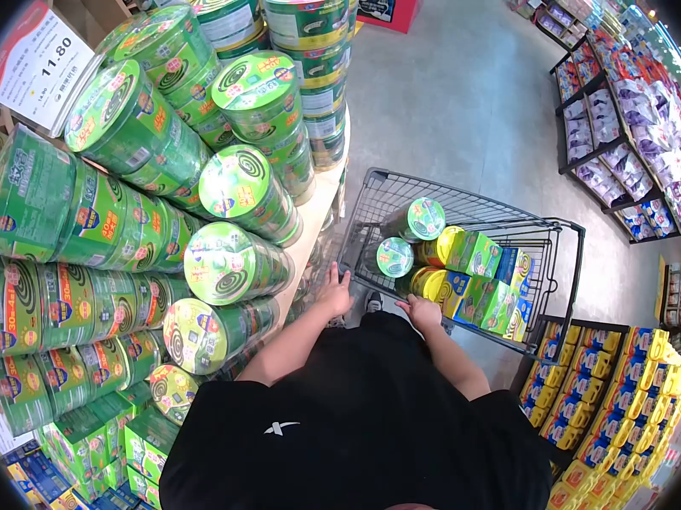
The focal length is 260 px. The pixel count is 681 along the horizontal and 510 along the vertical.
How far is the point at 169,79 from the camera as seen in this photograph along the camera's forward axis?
24.9cm

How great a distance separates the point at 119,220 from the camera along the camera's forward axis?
0.246 metres

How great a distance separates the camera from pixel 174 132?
0.947ft

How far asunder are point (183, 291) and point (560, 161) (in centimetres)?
245.7

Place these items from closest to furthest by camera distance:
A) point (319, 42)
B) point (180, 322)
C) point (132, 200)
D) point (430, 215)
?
1. point (132, 200)
2. point (319, 42)
3. point (180, 322)
4. point (430, 215)

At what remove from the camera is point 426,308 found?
66.6cm

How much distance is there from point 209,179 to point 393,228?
2.197 feet

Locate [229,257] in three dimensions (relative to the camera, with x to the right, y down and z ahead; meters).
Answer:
(-0.178, 0.004, 0.395)

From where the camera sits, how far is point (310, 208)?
0.811m

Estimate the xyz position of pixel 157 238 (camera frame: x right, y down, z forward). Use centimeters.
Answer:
(-28.8, -2.6, 33.8)

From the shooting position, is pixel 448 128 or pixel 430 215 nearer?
pixel 430 215

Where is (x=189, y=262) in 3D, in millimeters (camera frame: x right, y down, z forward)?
(-254, 13, 386)

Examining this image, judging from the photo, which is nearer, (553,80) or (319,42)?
(319,42)

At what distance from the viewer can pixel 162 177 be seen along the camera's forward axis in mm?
316

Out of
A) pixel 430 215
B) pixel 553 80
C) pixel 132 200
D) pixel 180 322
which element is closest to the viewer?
pixel 132 200

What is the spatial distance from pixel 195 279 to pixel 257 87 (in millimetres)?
320

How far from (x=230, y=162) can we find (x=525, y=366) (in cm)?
189.8

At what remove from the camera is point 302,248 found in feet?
2.598

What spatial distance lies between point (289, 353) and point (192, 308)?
184mm

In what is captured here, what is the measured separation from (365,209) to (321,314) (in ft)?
1.961

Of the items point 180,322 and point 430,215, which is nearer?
point 180,322

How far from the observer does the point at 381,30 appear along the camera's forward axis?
145.6 centimetres

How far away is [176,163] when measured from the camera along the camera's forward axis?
319 millimetres
